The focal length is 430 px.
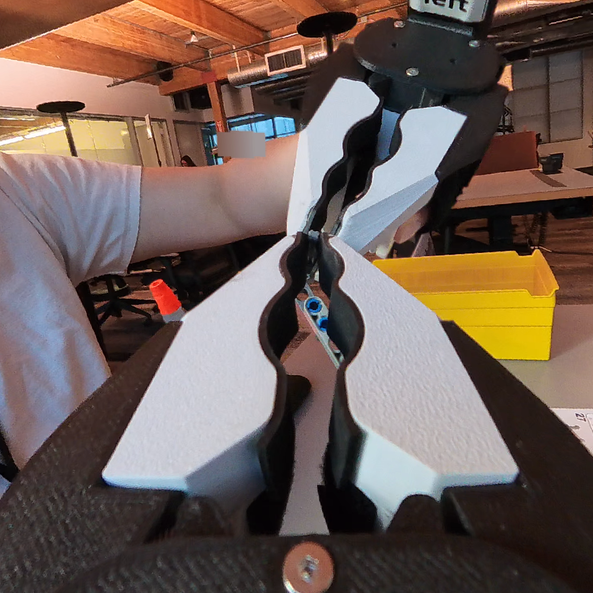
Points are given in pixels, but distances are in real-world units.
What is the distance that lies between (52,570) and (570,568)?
0.07 meters

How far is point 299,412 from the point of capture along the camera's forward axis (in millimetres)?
534

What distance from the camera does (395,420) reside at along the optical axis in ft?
0.24

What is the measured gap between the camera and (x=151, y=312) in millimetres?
3668

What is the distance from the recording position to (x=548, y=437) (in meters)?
0.07

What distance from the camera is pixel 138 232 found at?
49.8 cm

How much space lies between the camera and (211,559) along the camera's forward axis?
5.4 centimetres

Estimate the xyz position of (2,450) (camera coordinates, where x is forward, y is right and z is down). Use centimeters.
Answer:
(39.3, -25.2, 13.1)

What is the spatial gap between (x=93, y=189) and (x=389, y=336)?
45.9 centimetres

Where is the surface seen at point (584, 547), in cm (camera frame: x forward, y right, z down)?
(5.6, 3.8, 3.2)

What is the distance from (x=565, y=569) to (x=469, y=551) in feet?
0.04

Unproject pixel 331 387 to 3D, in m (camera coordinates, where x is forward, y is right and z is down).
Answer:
(0.577, 0.050, 0.118)

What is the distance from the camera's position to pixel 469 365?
8.2cm

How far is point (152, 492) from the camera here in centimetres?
6.6

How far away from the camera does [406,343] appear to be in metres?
0.09
